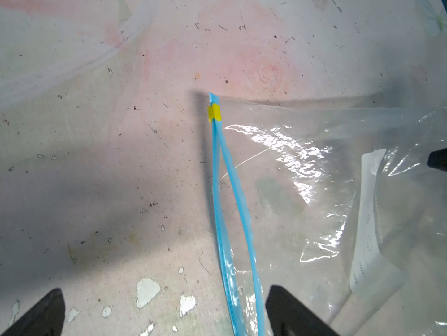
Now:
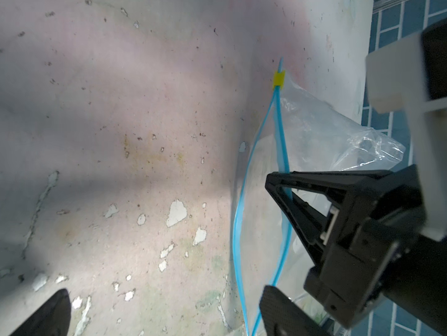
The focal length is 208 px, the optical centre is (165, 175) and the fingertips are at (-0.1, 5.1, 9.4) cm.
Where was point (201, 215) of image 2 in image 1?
[180, 281]
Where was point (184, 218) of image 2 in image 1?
[158, 293]
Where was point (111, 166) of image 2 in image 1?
[62, 277]
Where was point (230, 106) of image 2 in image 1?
[180, 159]
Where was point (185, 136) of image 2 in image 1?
[133, 215]
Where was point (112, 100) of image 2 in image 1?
[49, 225]
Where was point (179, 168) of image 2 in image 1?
[134, 248]
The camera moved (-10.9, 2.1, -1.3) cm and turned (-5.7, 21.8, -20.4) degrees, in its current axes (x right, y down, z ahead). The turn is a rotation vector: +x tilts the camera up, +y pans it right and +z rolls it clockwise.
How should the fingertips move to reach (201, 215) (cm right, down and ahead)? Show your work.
Same point in image 1: (180, 281)
Lens distortion: small
Corrected for the turn = (180, 281) rotated by (5.7, -21.8, 20.4) degrees = (65, 248)
Disparity in x = 65 - 201 = -136 px
Pixels from centre = 65 - 165 = -100 px
Depth = (focal length * move right - pixels from centre * move ahead) / disparity = (208 * (-10.9) - (-100) * (-1.3)) / (-136) = (-2267.2 - 130) / (-136) = -2397.2 / (-136) = 17.6 cm
Right of the camera ~ 3.0 cm
Down from the camera ~ 3.1 cm
Offset = (right, down, depth) - fingertips = (3.0, 3.1, 17.6) - (-0.1, 5.1, 9.4) = (3.1, -2.0, 8.2) cm
If I closed now, would that point be between the fingertips? no
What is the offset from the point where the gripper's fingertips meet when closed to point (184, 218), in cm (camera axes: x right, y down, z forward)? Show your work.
Same point in image 1: (158, 293)
Lens distortion: small
Corrected for the turn = (158, 293) rotated by (5.7, -21.8, 20.4) degrees = (35, 255)
Disparity in x = 35 - 184 = -149 px
Pixels from centre = 35 - 165 = -130 px
Depth = (focal length * move right - pixels from centre * move ahead) / disparity = (208 * (-10.9) - (-130) * (-1.3)) / (-149) = (-2267.2 - 169) / (-149) = -2436.2 / (-149) = 16.4 cm
Right of the camera ~ 1.5 cm
Down from the camera ~ 3.2 cm
Offset = (right, down, depth) - fingertips = (1.5, 3.2, 16.4) - (-0.1, 5.1, 9.4) = (1.6, -1.9, 7.0) cm
If I closed now, would that point be between the fingertips? no
